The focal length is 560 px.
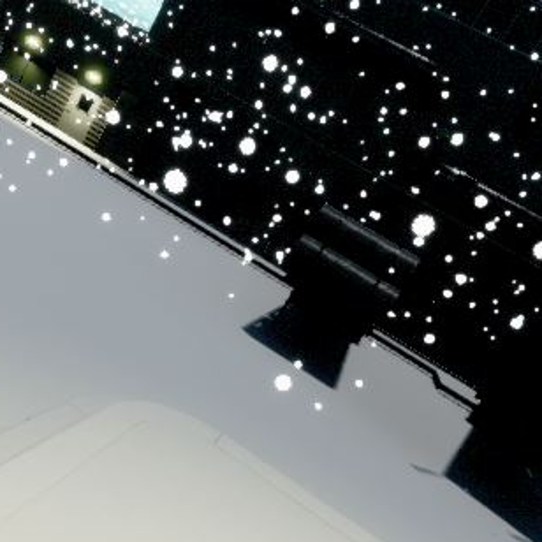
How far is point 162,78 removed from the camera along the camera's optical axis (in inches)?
976

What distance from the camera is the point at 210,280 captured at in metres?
15.0

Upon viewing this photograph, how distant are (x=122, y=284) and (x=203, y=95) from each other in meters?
16.2

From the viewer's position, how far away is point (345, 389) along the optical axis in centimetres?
1232

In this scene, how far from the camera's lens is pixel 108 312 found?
8.59 m

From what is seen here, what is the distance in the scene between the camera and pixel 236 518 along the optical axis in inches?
190

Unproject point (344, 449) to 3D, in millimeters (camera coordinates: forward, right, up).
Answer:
(8802, 1116, -2852)

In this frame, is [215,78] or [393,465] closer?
[393,465]

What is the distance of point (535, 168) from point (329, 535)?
1986 centimetres

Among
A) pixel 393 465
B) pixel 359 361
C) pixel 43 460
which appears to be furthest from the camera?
pixel 359 361

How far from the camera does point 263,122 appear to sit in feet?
79.0

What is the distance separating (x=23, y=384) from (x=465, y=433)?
12.6m

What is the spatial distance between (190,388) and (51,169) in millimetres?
12099

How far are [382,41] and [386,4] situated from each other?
6.00 feet

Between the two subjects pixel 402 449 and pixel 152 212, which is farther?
pixel 152 212

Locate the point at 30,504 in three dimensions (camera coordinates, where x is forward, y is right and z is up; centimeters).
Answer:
(354, -165, -160)

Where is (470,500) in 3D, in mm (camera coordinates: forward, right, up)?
(10022, 3481, -4107)

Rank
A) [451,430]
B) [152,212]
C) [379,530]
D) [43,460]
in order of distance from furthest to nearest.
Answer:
[152,212], [451,430], [379,530], [43,460]

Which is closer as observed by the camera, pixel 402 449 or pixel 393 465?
pixel 393 465

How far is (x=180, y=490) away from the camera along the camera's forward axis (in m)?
4.72

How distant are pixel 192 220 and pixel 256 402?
14.4m

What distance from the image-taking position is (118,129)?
25022 millimetres

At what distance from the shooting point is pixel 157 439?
5.32 meters
